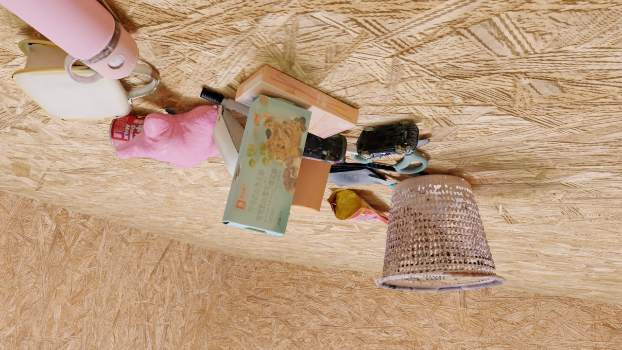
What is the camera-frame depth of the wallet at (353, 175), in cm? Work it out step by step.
Opposite edges: (328, 175), (385, 179)
Physical size across the line of sight ≈ 11.8 cm
Size in the image = √((385 - 328)² + (179 - 175)²) = 57 px
Focal length ≈ 450 px
Depth = focal length · physical size / size in the image = 450 · 11.8 / 57 = 93.2 cm
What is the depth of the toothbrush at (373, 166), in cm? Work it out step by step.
Opposite edges: (330, 168), (427, 172)
Physical size across the line of sight ≈ 18.2 cm
Size in the image = √((427 - 330)² + (172 - 168)²) = 97 px
Depth = focal length · physical size / size in the image = 450 · 18.2 / 97 = 84.4 cm
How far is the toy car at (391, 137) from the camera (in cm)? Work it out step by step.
Opposite edges: (356, 143), (419, 136)
Physical size across the line of sight ≈ 9.4 cm
Size in the image = √((419 - 356)² + (143 - 136)²) = 63 px
Depth = focal length · physical size / size in the image = 450 · 9.4 / 63 = 67.1 cm
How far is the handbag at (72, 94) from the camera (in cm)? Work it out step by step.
Opposite edges: (18, 45), (159, 80)
Physical size across the line of sight ≈ 21.2 cm
Size in the image = √((159 - 18)² + (80 - 45)²) = 145 px
Depth = focal length · physical size / size in the image = 450 · 21.2 / 145 = 65.8 cm
